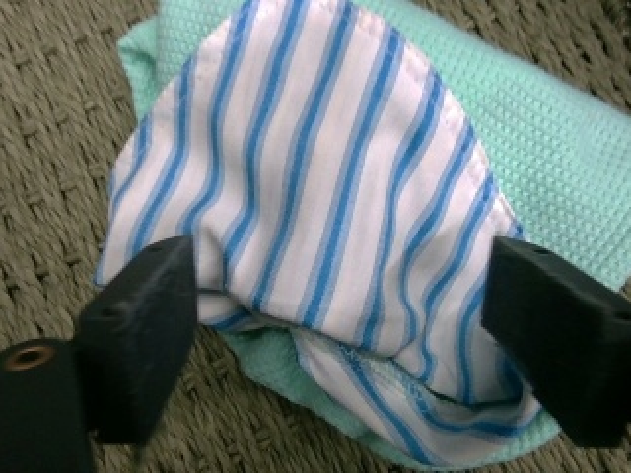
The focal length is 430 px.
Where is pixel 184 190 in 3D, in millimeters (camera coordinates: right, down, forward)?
(-34, -12, 110)

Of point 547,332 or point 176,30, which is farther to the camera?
point 176,30

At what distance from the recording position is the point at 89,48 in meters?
0.149

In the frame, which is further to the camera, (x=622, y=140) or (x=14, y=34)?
(x=14, y=34)

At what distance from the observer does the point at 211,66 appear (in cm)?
11.0

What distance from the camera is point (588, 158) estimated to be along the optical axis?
0.113 meters

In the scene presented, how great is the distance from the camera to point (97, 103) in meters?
0.145

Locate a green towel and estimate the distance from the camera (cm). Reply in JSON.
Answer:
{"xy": [574, 168], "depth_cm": 11.2}

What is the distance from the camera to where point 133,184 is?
0.100 meters

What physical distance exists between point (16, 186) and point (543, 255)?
0.511 ft

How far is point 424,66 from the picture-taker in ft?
0.344

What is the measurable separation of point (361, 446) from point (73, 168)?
5.13 inches

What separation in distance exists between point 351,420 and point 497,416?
0.043 m

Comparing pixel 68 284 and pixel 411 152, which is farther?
pixel 68 284

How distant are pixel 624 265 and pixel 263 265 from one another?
92 mm

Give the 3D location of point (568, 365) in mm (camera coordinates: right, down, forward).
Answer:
(42, 21, 71)

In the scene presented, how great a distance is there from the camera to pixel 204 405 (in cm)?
13.3

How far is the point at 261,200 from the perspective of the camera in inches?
4.36
